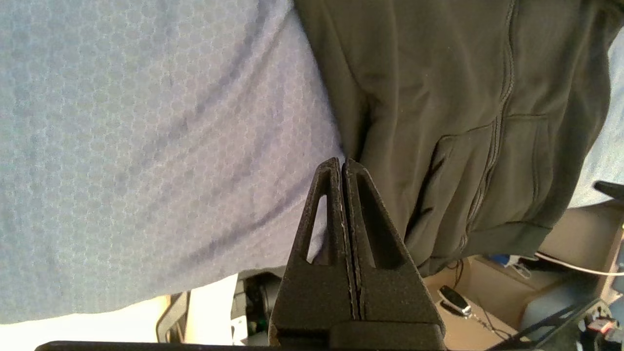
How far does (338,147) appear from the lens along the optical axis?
259 mm

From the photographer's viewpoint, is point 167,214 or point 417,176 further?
point 417,176

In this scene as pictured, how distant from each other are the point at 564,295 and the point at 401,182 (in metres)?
1.247

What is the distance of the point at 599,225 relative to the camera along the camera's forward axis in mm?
1013

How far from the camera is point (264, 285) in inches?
30.07

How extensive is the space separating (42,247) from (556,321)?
674 mm

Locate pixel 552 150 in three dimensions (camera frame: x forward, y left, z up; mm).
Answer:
(407, -314, 36)

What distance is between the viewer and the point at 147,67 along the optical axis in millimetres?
176

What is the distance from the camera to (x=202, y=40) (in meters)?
0.186

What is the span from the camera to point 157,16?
0.171m

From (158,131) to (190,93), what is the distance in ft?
0.097

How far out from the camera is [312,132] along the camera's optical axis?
24.2 cm

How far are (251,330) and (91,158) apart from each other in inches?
28.34

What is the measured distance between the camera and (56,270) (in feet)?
0.639

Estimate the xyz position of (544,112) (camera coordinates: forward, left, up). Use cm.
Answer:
(37.5, -28.0, 7.9)

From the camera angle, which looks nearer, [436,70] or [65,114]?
[65,114]

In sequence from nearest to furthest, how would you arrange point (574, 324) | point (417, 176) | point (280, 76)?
point (280, 76)
point (417, 176)
point (574, 324)

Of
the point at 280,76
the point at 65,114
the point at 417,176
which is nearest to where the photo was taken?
the point at 65,114

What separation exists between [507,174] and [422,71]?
205mm

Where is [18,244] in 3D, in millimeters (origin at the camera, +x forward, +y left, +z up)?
(181, 168, -38)

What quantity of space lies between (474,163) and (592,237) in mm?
1047

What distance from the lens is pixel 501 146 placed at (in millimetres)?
361
